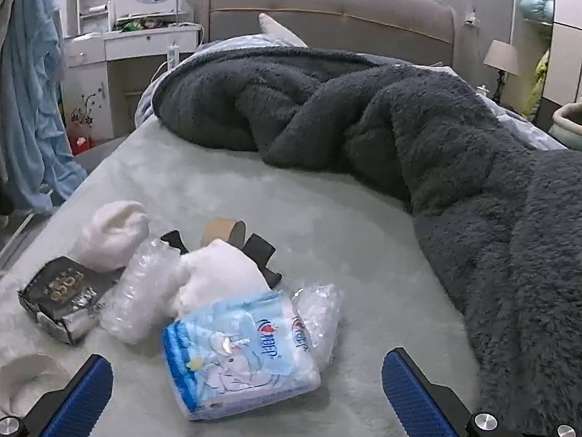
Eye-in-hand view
Q: Please work out how wide the blue tissue pack is.
A: 2.9 inches
Q: Which one is closer up, the blue tissue pack or the padded headboard?
A: The blue tissue pack
